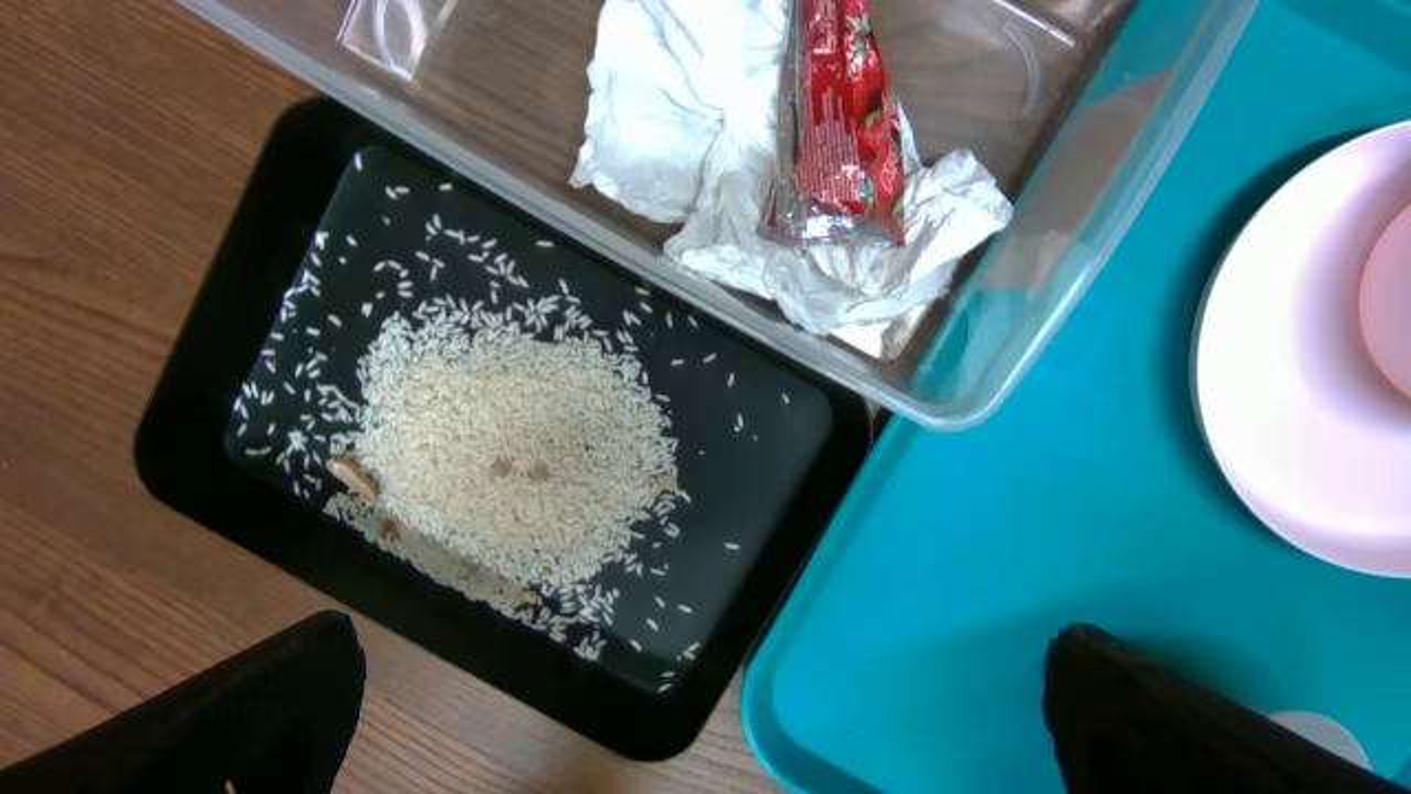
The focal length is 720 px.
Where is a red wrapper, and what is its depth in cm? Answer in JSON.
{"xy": [841, 184], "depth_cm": 25.7}
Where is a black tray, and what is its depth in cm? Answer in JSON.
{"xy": [644, 724], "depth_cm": 32.8}
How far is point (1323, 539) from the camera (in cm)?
30.7
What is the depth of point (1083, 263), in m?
0.211
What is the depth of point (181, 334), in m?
0.297
